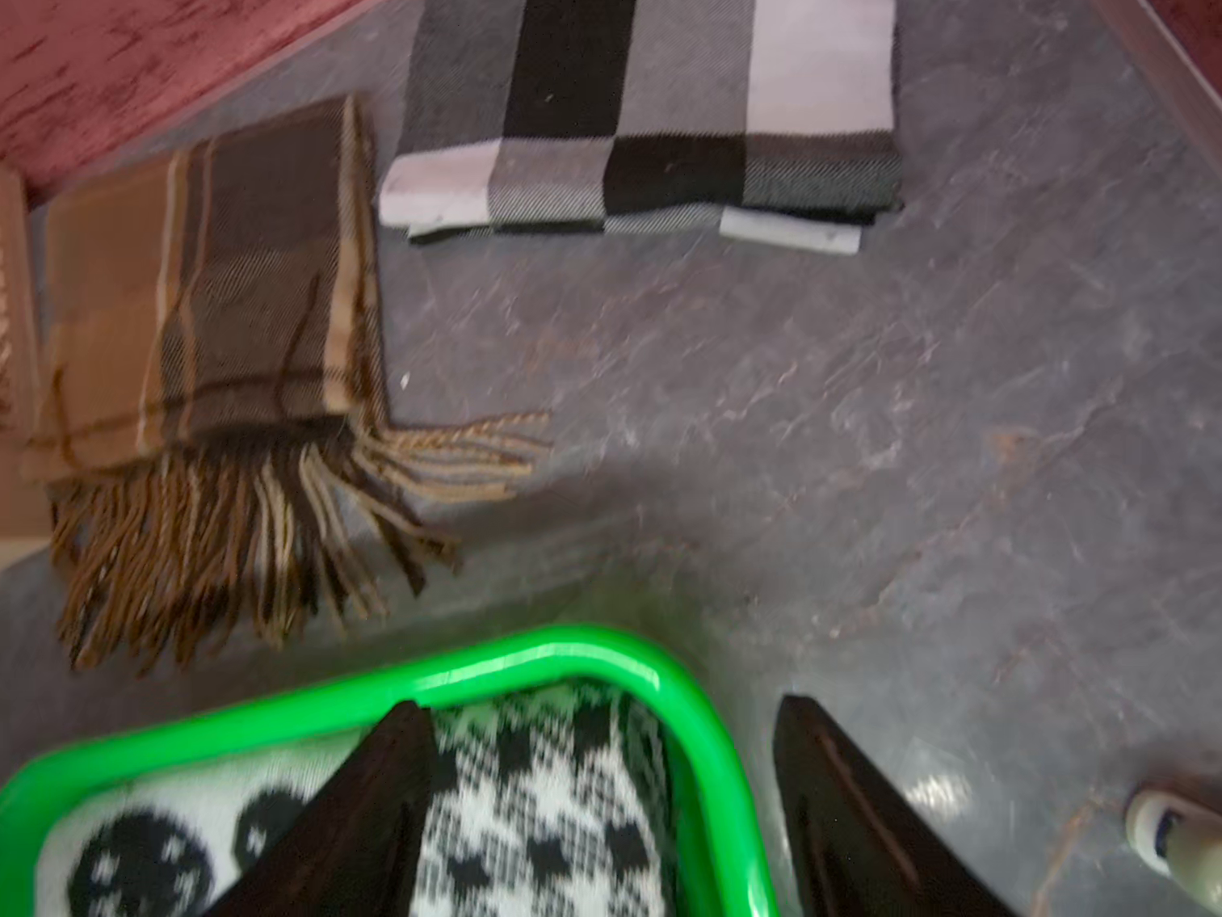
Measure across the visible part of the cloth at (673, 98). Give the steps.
Real size ≈ 30.3 cm
Opposite edges: (407, 98), (892, 98)
Size in the image = 892 - 407 = 485 px
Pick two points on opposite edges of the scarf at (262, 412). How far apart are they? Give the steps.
Real size ≈ 32.8 cm
Opposite edges: (176, 150), (329, 613)
Size in the image = √((329 - 176)² + (613 - 150)²) = 488 px
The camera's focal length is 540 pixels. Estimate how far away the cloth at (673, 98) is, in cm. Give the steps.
Depth = focal length × real size / size in the image = 540 × 30.3 / 485 = 33.7 cm
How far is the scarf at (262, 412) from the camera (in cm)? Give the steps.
Depth = focal length × real size / size in the image = 540 × 32.8 / 488 = 36.3 cm
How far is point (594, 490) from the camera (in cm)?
31.9
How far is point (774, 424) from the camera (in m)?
0.30
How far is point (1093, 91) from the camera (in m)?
0.29
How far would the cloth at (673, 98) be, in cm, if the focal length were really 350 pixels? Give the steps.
Depth = focal length × real size / size in the image = 350 × 30.3 / 485 = 21.9 cm
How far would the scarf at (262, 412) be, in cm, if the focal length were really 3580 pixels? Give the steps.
Depth = focal length × real size / size in the image = 3580 × 32.8 / 488 = 240.6 cm
